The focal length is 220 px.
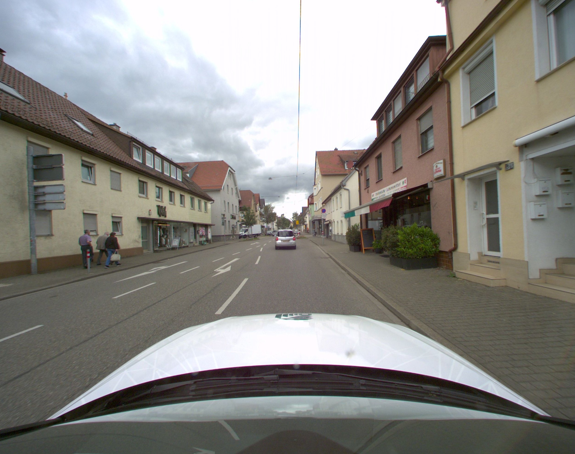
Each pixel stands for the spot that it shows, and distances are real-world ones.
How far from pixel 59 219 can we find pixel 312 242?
66.3ft

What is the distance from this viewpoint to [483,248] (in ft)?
18.7

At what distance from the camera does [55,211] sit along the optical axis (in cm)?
1019

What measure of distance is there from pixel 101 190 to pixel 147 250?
559 centimetres

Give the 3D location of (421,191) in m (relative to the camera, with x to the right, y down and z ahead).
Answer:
(4.83, -1.25, 8.02)

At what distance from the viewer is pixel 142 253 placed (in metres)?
15.9

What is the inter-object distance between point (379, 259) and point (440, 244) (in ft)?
9.15

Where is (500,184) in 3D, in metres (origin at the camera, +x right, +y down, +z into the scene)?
(4.66, -0.90, 4.82)

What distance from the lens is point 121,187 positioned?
14368 mm

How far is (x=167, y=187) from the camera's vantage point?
64.6 ft

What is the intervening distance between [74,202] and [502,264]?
16554 millimetres

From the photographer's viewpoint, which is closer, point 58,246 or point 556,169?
point 556,169

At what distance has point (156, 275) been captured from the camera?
27.6ft

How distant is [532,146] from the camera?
4.23m

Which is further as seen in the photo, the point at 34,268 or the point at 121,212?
the point at 121,212

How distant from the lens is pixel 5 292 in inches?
256

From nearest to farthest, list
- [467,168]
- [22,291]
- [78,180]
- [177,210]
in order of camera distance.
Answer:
[467,168] → [22,291] → [78,180] → [177,210]

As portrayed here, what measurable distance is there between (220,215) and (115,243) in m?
23.8

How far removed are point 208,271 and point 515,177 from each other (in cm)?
917

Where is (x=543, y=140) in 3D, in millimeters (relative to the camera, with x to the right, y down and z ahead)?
(4722, -1574, 4067)

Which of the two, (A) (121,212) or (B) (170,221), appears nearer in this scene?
(A) (121,212)

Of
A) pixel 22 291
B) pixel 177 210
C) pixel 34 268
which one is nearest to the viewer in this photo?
pixel 22 291

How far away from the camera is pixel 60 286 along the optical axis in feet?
24.3
